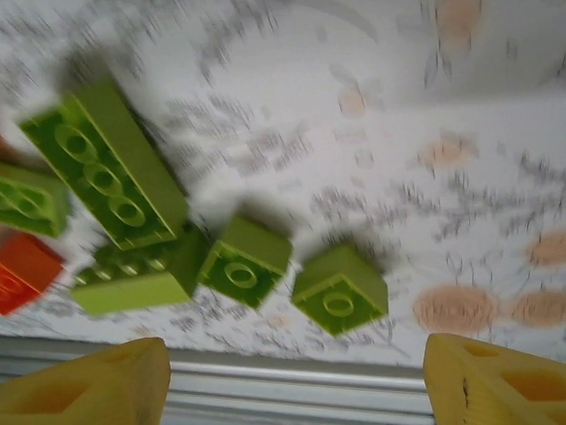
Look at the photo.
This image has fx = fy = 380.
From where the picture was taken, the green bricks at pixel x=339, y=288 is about 164 mm away.
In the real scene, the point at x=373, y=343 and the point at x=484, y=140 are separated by 133 mm, point to point.
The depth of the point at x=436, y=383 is 86 mm.
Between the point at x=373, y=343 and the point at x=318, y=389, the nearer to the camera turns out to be the point at x=373, y=343.
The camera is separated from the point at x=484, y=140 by 133 mm.
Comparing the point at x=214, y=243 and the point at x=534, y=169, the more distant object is the point at x=214, y=243.
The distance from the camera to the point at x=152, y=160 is 154 mm.
